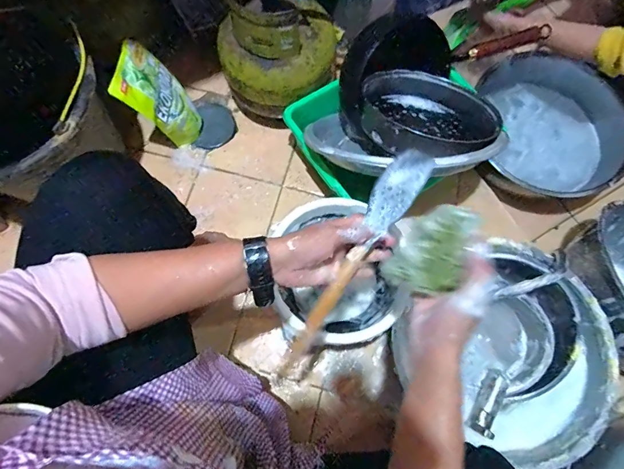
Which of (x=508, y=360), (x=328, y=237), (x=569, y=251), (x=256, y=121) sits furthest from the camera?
(x=256, y=121)

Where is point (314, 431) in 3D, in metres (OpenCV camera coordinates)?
(0.005, 0.370, 0.691)

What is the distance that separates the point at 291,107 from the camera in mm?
759

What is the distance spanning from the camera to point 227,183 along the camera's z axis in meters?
0.839

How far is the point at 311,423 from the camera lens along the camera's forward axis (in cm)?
69.5

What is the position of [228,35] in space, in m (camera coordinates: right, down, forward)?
(-0.167, -0.398, 0.736)

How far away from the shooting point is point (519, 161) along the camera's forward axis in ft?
3.072

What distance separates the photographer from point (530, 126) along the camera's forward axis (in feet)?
3.128

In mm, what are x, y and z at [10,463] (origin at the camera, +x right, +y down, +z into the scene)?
(-158, 119, 192)

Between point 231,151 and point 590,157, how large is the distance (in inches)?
35.14

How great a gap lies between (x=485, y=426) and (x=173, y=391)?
19.63 inches

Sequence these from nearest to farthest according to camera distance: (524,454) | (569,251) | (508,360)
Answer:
1. (524,454)
2. (508,360)
3. (569,251)

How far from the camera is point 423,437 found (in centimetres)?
32.0

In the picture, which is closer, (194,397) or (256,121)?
(194,397)

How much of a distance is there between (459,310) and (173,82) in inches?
28.93

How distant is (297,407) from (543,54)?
1.009 meters

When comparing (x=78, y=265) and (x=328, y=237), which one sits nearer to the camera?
(x=78, y=265)

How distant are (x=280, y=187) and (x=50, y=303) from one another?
22.82 inches

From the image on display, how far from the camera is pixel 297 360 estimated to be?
2.394ft

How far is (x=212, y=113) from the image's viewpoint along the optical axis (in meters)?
0.888

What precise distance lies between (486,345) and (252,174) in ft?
1.969

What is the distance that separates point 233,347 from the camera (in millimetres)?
740

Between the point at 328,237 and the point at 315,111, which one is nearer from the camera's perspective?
the point at 328,237
